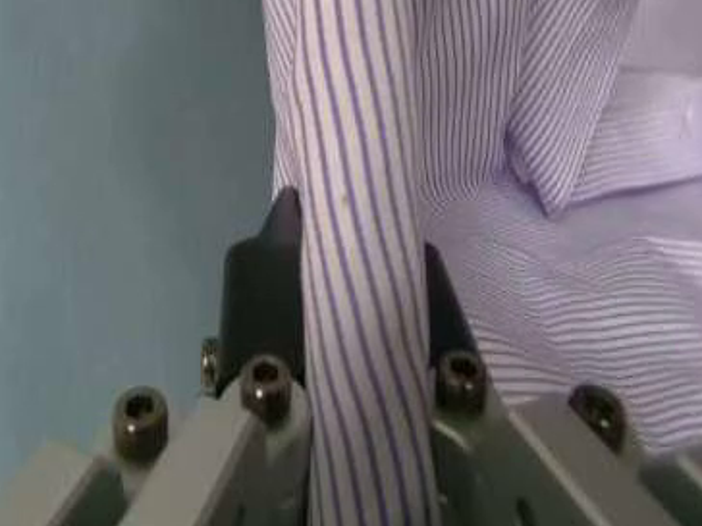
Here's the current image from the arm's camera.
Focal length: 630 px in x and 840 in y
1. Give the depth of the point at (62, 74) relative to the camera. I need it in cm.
42.0
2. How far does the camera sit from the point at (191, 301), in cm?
44.8
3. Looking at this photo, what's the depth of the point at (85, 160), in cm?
41.7
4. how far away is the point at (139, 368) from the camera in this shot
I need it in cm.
39.6
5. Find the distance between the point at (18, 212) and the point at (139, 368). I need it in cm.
10.8
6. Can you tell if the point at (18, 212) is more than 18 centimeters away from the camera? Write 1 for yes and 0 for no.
1
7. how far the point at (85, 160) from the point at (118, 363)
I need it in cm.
11.3
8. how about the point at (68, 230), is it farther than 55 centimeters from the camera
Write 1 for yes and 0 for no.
0
